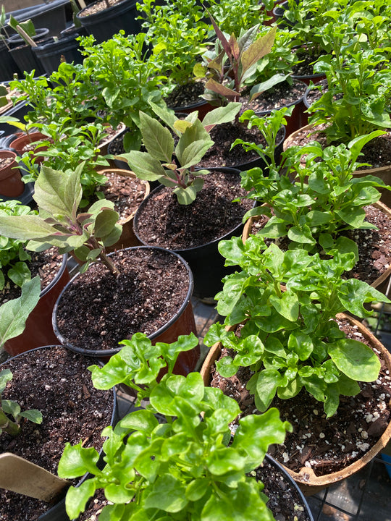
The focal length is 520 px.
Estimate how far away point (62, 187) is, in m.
0.541
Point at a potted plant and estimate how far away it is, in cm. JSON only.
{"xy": [186, 196], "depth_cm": 62.0}
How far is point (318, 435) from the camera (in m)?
0.450
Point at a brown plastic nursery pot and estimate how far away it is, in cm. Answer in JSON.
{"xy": [159, 334], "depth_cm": 54.0}
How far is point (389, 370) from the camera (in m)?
0.476
